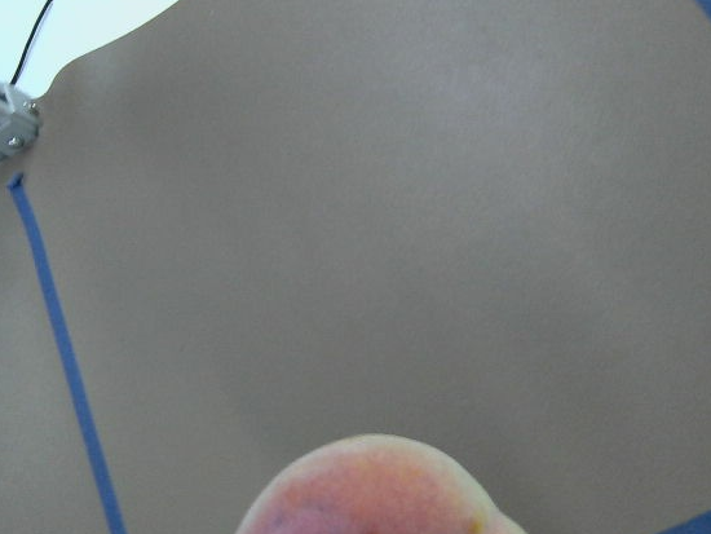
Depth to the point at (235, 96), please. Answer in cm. 37.1
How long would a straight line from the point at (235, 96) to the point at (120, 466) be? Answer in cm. 23.2
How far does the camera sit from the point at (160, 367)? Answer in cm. 34.6
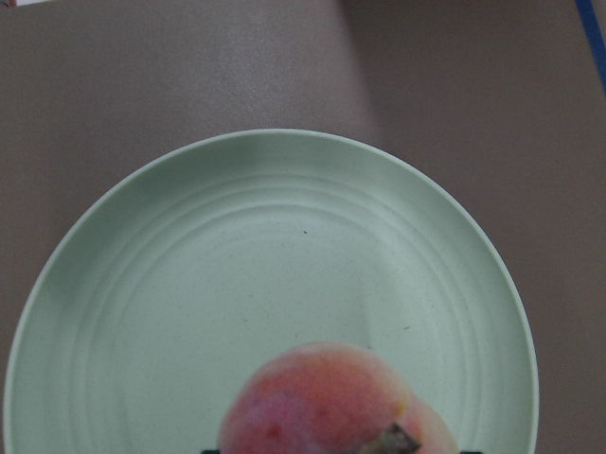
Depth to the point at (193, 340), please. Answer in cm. 21.2
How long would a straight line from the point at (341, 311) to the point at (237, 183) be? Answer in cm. 8.3
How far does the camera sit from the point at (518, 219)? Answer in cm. 24.3
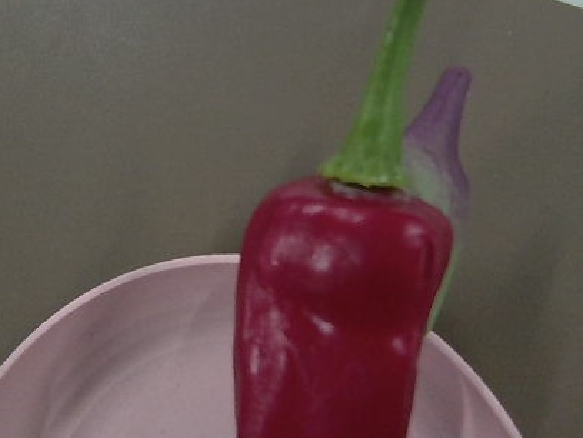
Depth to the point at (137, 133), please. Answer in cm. 26.0
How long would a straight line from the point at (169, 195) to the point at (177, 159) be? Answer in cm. 1.4
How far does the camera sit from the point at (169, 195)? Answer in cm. 25.5
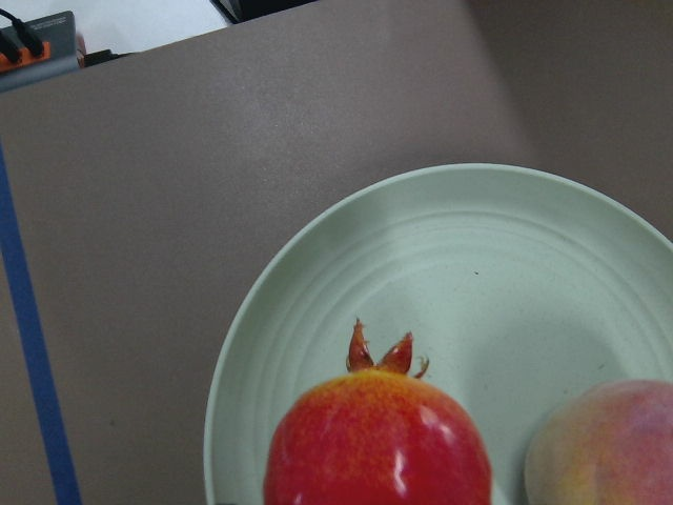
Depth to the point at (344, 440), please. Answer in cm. 15.8
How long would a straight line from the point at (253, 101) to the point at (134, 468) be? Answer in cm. 18.4
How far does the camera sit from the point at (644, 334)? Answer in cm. 22.2
